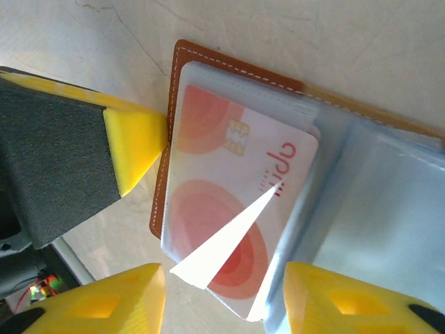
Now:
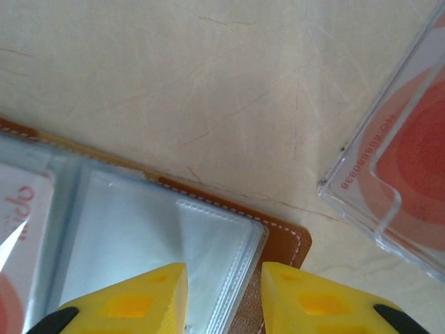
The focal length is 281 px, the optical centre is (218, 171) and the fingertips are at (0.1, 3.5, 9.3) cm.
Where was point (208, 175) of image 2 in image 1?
out of view
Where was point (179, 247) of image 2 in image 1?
out of view
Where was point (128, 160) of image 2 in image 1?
[420, 123]
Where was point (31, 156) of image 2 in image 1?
[297, 111]
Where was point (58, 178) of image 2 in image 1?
[322, 137]
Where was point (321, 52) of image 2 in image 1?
out of view
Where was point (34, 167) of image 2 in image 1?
[299, 123]
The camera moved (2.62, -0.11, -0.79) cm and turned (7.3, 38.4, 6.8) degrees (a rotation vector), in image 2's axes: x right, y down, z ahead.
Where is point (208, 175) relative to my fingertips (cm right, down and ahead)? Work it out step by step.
Match in image 1: out of view, so can't triangulate
Depth ≈ 10.0 cm
Right of the camera = (x - centre x) * depth / focal length = (208 - 218) * 10.0 / 281 = -0.4 cm
Down from the camera = (y - centre y) * depth / focal length = (175 - 171) * 10.0 / 281 = 0.1 cm
Offset = (right, down, depth) - fingertips = (-0.4, 0.1, 10.0) - (0.1, 3.5, 9.3) = (-0.5, -3.4, 0.7) cm
If I closed now, would that point be between the fingertips? no
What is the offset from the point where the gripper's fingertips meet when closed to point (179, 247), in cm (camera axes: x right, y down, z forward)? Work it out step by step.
Match in image 1: out of view, so can't triangulate
Depth ≈ 10.0 cm
Right of the camera = (x - centre x) * depth / focal length = (179 - 218) * 10.0 / 281 = -1.4 cm
Down from the camera = (y - centre y) * depth / focal length = (247 - 171) * 10.0 / 281 = 2.7 cm
Offset = (right, down, depth) - fingertips = (-1.4, 2.7, 10.0) - (0.1, 3.5, 9.3) = (-1.5, -0.8, 0.7) cm
If I closed now, would that point be between the fingertips? maybe
